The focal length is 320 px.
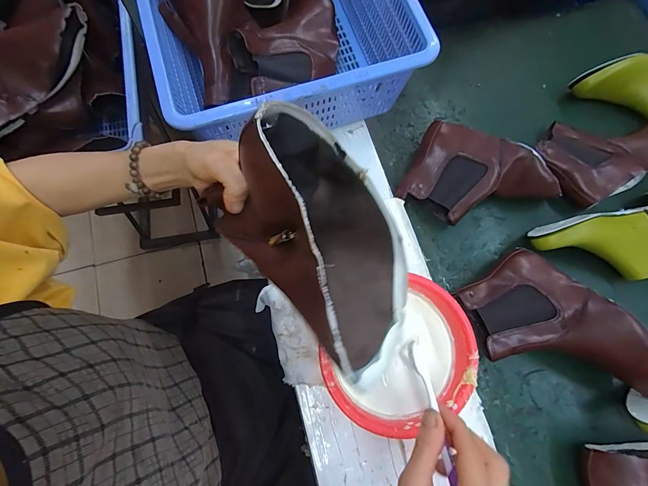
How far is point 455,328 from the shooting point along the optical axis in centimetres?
40.9

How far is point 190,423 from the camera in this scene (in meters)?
0.301

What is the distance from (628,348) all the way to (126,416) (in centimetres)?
56.3

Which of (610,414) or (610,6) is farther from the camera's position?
(610,6)

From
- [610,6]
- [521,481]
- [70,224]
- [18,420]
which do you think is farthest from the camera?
[70,224]

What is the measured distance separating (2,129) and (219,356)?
0.504 metres

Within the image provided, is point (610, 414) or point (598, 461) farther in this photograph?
point (610, 414)

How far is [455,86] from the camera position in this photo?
0.651 m

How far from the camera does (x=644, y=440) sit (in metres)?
0.467

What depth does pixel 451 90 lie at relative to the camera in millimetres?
647

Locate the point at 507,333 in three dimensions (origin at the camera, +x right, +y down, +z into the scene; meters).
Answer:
(0.268, 0.132, 0.462)

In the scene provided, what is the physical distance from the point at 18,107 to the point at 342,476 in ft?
2.405

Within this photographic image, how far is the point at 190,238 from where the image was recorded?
1262mm

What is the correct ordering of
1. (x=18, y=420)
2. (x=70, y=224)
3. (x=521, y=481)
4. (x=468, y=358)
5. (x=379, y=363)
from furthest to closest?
(x=70, y=224), (x=521, y=481), (x=468, y=358), (x=379, y=363), (x=18, y=420)

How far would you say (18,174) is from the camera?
341 millimetres

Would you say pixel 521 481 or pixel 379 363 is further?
pixel 521 481

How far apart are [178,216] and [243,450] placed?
3.841 ft

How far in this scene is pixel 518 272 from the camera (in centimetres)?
47.6

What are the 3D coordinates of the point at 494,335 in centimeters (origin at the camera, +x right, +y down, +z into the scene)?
(25.2, 13.6, 46.7)

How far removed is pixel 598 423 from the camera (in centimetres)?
47.9

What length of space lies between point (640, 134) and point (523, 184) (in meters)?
0.267

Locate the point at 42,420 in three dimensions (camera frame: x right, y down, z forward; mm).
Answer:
(-151, 95, 170)
